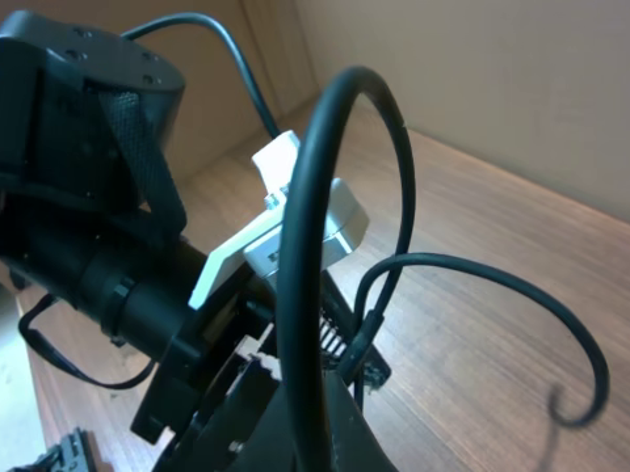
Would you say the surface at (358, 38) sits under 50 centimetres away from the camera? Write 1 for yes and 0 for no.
0
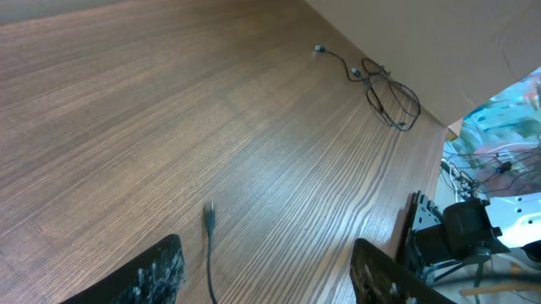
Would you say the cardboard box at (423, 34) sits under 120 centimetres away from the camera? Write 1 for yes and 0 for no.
1
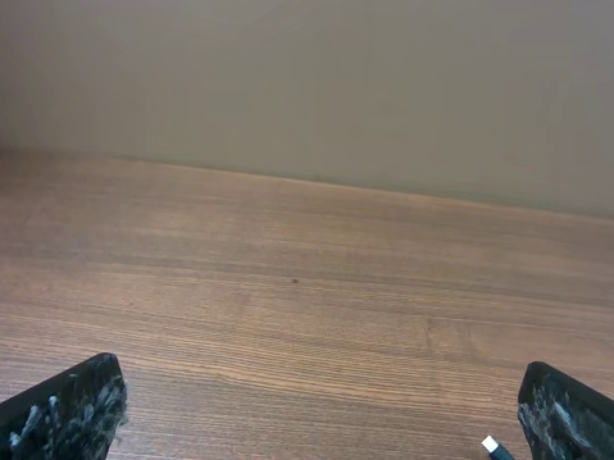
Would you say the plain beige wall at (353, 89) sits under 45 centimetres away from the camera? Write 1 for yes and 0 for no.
0
